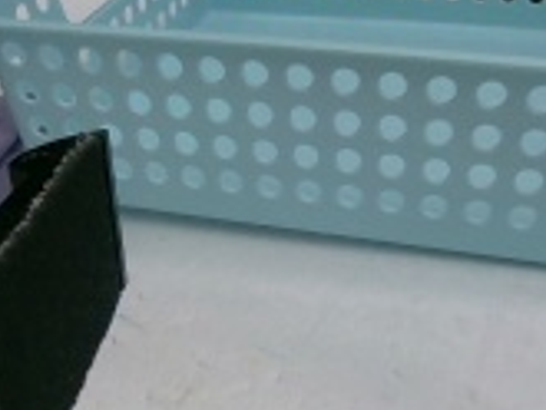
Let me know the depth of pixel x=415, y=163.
24.2 centimetres
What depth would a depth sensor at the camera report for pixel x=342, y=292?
25.7 centimetres
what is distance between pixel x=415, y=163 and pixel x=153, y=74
9.6 centimetres
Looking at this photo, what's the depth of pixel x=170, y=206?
29.4 centimetres
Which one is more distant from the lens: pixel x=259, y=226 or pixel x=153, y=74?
Pixel x=259, y=226
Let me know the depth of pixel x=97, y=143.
10.1 centimetres
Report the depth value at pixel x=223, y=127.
25.9 centimetres
